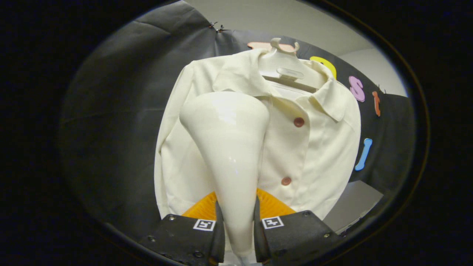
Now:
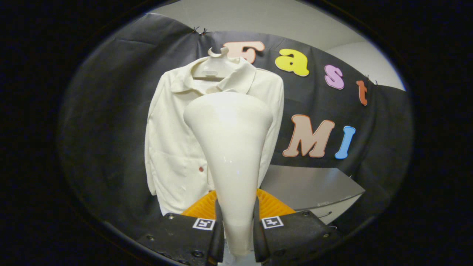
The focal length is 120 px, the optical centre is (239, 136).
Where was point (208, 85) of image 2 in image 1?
[289, 91]
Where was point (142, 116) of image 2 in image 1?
[145, 129]
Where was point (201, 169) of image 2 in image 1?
hidden
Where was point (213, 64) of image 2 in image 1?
[285, 61]
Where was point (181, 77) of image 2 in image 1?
[236, 70]
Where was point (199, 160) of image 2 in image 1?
hidden
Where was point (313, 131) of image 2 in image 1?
hidden
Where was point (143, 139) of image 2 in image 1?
[148, 162]
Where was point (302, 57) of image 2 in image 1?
[331, 67]
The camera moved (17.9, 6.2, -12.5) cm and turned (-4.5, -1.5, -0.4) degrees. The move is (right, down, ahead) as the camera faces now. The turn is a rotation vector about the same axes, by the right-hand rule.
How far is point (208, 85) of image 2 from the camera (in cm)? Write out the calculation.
In image 1: (289, 91)
Lens distortion: too large to triangulate
Depth ≈ 29.5 cm
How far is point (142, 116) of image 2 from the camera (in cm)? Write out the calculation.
In image 1: (145, 129)
Lens distortion: too large to triangulate
Depth ≈ 43.8 cm
